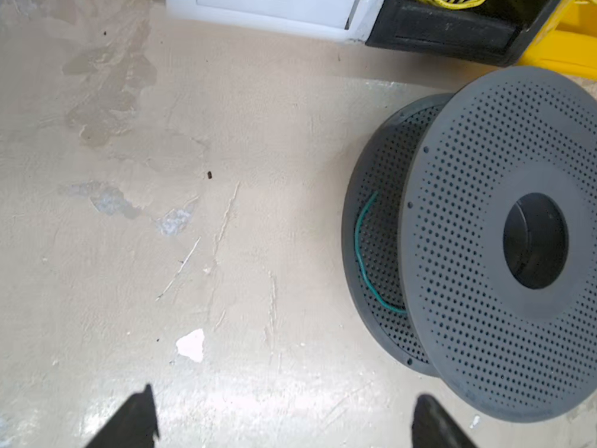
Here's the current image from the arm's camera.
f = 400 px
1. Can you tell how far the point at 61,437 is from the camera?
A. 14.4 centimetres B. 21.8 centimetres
B
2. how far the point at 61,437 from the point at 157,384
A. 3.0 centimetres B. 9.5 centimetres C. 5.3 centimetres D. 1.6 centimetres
C
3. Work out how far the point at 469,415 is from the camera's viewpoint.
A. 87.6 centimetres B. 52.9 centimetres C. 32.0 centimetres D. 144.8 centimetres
C
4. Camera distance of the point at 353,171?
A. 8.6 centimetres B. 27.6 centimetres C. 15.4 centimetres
B
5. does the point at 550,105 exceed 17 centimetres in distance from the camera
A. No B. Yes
B
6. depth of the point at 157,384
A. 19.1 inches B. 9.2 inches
B
